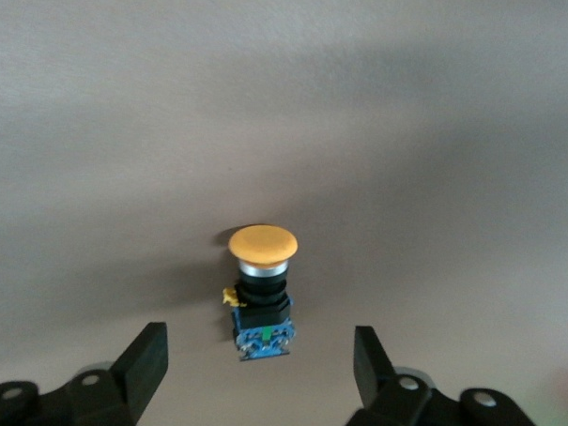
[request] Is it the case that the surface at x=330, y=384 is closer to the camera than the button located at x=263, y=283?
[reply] Nope.
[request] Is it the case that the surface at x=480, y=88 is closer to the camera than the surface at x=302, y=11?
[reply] Nope.
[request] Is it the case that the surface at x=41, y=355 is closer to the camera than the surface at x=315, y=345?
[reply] Yep.
